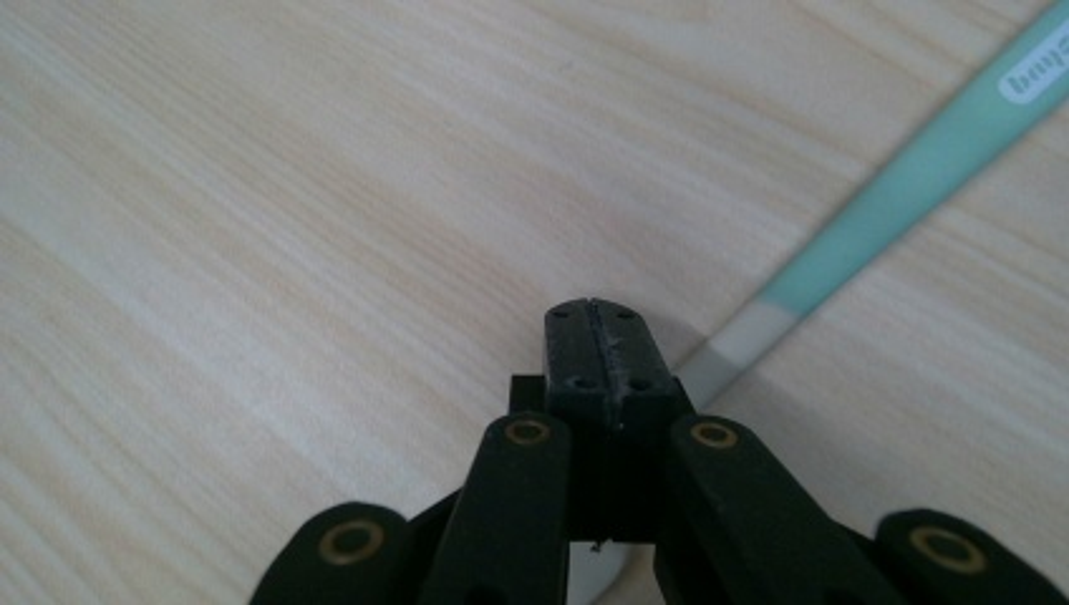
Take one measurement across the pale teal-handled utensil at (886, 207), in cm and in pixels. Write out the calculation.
Real size ≈ 1.2 cm
Edges: (864, 184), (906, 228)
Size in pixels = √((906 − 864)² + (228 − 184)²) = 61 px
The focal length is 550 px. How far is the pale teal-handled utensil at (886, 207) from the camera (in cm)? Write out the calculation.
Distance = focal length × real size ÷ size in pixels = 550 × 1.2 ÷ 61 = 10.8 cm
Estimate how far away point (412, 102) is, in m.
0.127
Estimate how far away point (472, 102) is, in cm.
12.6
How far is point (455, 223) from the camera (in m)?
0.121
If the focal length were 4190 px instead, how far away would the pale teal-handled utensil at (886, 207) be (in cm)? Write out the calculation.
Distance = focal length × real size ÷ size in pixels = 4190 × 1.2 ÷ 61 = 82.4 cm
